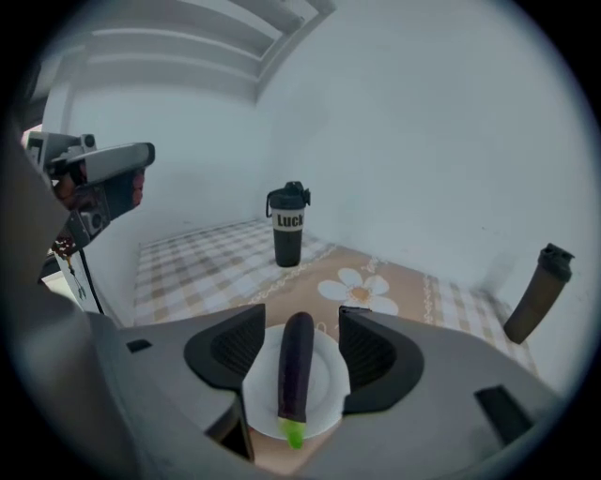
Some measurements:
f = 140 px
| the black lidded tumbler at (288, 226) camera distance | 33.0 cm |
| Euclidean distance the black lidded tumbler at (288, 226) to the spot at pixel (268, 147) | 59.6 cm |
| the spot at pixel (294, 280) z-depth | 33.5 cm |
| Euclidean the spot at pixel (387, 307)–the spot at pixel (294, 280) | 21.5 cm |
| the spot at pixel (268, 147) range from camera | 67.6 cm |
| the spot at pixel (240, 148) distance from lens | 69.4 cm |
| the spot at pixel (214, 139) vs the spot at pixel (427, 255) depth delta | 21.9 cm |
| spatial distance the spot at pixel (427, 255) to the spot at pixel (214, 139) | 104.1 cm |
